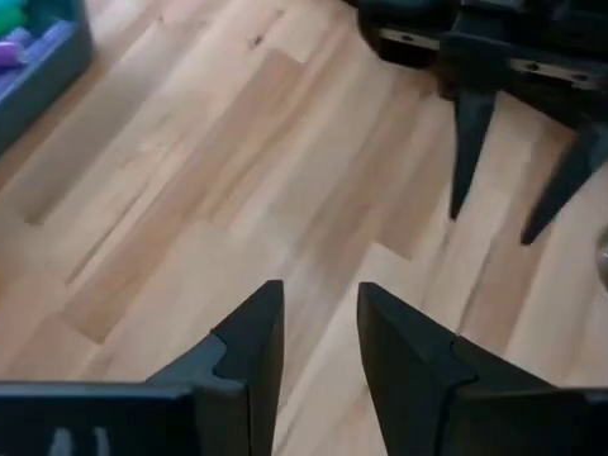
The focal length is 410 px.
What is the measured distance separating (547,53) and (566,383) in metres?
0.26

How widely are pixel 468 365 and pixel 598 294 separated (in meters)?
0.36

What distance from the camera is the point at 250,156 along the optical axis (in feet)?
1.11

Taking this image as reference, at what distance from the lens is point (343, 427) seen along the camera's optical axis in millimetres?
287

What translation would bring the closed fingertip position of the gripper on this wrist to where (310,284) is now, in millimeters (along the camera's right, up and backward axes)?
(-1, -23, -205)

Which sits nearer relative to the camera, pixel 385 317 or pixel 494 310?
pixel 385 317

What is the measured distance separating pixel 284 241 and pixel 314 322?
0.07 metres

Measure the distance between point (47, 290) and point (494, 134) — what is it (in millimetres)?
392

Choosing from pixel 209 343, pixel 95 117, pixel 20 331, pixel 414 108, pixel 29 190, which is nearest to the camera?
pixel 209 343

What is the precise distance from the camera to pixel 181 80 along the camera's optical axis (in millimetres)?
351

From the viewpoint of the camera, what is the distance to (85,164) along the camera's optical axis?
1.039 ft

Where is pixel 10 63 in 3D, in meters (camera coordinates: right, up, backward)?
(-0.225, 0.126, -0.306)

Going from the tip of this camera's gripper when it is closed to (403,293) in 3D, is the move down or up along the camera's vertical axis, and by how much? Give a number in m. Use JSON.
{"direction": "down", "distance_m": 0.031}

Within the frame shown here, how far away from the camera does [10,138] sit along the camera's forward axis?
0.28 metres

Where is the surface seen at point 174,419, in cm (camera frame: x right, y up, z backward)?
(-1.1, -1.6, -3.4)

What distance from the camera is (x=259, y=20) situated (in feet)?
1.25

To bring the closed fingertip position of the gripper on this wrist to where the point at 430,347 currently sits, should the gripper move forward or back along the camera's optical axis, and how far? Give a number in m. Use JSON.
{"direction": "back", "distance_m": 0.039}

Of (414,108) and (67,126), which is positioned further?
(414,108)

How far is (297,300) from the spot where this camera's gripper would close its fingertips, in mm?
203

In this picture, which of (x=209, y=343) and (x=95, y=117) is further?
(x=95, y=117)

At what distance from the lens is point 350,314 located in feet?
1.02

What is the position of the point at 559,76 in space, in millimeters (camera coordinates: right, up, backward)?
(112, 67, -184)

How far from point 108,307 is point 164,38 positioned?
0.24 m

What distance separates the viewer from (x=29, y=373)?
268 millimetres

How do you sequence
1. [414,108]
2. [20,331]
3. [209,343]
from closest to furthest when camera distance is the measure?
[209,343] < [20,331] < [414,108]

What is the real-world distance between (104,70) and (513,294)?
0.39 meters

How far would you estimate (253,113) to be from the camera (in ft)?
1.15
